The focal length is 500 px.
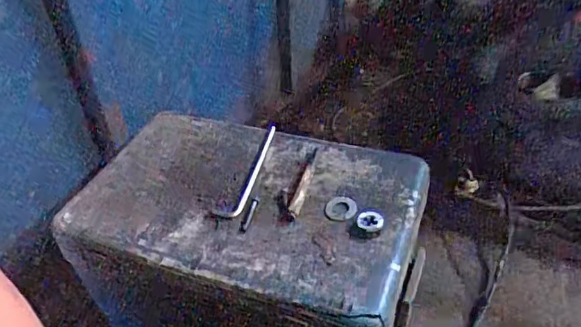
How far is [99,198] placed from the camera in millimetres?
744

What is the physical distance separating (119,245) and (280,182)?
0.243 metres

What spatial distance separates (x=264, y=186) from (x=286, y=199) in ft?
0.214

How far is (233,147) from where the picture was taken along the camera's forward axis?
2.612ft

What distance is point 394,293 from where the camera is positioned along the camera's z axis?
592 mm

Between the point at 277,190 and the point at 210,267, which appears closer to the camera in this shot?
the point at 210,267

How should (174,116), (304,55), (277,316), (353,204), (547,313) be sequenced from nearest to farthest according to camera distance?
(304,55)
(277,316)
(353,204)
(174,116)
(547,313)

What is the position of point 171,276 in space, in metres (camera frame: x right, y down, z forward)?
(-0.156, 0.147, 0.652)

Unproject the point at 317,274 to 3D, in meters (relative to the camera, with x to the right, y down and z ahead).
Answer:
(0.034, 0.137, 0.614)

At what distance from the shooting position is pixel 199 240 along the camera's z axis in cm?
66.8

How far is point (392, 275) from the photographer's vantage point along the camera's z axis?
0.603 metres

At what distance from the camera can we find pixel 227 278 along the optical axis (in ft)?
2.029

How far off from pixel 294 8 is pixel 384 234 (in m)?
0.359

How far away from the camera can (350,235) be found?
653mm

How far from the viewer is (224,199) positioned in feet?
2.407

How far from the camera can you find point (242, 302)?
0.624 metres

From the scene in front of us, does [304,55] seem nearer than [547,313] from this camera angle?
Yes

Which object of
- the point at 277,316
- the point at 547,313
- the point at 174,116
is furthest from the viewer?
the point at 547,313

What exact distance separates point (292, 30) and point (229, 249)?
32.3 cm

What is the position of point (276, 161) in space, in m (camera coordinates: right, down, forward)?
(-0.023, -0.004, 0.777)

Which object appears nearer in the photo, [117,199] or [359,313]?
[359,313]

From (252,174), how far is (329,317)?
26.5 centimetres
